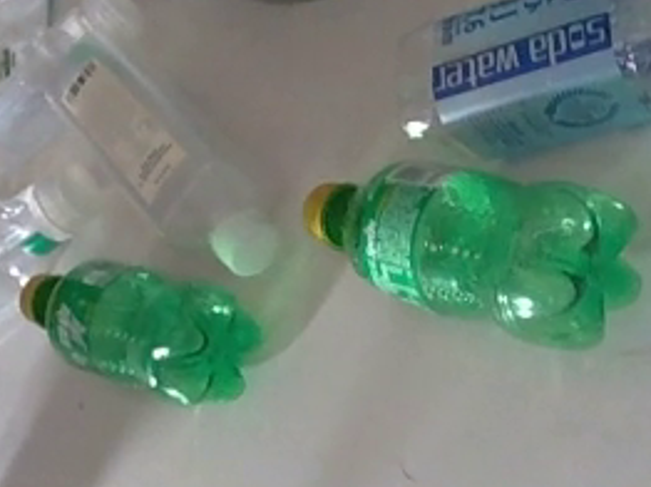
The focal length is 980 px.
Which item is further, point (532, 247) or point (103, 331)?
point (103, 331)

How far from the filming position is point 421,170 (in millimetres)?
407

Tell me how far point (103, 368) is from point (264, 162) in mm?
142

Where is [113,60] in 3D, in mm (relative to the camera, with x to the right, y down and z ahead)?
(-124, -106, 563)

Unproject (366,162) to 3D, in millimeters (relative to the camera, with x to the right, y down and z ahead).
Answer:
(20, -41, 494)

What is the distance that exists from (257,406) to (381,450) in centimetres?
7.7

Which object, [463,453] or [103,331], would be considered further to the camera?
[103,331]

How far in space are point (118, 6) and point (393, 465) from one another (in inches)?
13.74

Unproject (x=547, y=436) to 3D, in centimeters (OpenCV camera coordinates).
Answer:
(8.8, 7.6, 39.1)

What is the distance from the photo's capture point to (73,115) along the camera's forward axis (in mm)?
563

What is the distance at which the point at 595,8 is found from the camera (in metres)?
0.376

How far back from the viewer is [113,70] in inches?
21.85

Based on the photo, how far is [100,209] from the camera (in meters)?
0.605

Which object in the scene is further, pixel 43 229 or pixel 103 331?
pixel 43 229

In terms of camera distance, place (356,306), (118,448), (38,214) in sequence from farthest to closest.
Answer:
1. (38,214)
2. (118,448)
3. (356,306)

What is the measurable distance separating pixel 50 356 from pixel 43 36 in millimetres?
218

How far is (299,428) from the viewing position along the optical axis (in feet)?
1.520

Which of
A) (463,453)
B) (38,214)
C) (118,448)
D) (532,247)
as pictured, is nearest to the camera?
(532,247)

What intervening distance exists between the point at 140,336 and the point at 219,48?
208 mm

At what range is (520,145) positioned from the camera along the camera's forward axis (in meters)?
0.419

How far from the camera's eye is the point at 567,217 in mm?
355

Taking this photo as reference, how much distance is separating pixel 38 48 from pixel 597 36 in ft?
1.271

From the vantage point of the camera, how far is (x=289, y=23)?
22.16 inches
